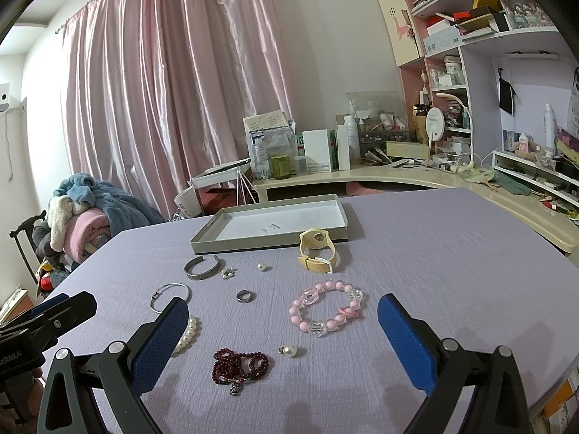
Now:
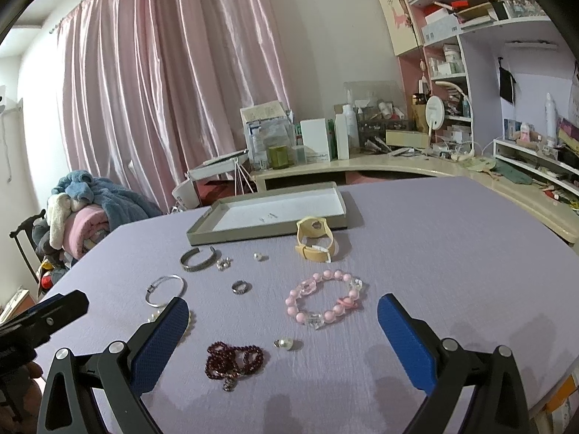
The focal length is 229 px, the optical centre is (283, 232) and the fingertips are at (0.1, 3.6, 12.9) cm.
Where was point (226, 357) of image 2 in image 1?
[233, 363]
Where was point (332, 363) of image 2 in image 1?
[334, 369]
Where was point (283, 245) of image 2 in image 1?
[286, 255]
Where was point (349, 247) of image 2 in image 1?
[350, 258]
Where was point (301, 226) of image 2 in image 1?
[303, 237]
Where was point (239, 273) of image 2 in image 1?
[243, 283]
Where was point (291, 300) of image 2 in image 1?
[294, 309]
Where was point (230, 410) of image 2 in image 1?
[237, 414]
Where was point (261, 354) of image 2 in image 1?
[266, 360]
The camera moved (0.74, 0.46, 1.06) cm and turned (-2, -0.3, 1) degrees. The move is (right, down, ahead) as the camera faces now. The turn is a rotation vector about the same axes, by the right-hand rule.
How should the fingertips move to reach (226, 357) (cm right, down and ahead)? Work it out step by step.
Same point in image 1: (233, 363)
Lens distortion: too large to triangulate
Depth ≈ 18.9 cm
Right of the camera ≈ -5.4 cm
Down from the camera ≈ 11.8 cm
Offset = (right, down, depth) - fingertips = (-5.4, 11.8, 18.9) - (0.1, 3.6, 12.9) = (-5.5, 8.2, 6.0) cm
Between the fingers? no
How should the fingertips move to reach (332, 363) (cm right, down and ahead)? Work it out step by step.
Same point in image 1: (334, 369)
Lens distortion: too large to triangulate
Depth ≈ 17.2 cm
Right of the camera ≈ 4.2 cm
Down from the camera ≈ 11.3 cm
Offset = (right, down, depth) - fingertips = (4.2, 11.3, 17.2) - (0.1, 3.6, 12.9) = (4.1, 7.7, 4.3) cm
Between the fingers? no
